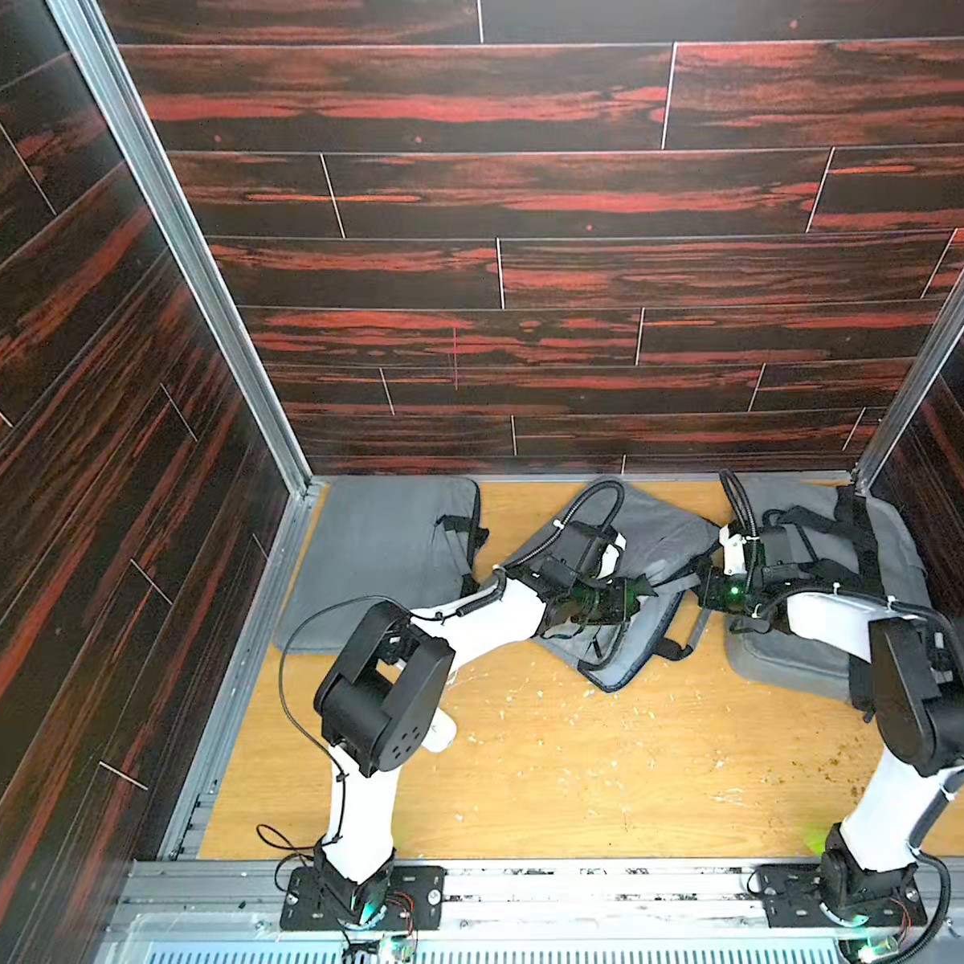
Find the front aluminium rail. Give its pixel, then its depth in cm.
(505, 912), 74.9 cm
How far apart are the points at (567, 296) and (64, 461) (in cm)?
69.3
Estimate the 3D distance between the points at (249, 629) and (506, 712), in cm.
50.4
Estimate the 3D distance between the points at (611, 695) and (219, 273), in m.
0.89
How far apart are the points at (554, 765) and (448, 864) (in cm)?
19.1
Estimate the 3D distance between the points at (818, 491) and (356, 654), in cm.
91.6
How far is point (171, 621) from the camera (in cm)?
85.4
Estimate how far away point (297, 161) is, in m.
0.79
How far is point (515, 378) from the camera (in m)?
1.04
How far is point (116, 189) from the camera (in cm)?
74.7
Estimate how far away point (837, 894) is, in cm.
67.6
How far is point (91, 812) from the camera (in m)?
0.70
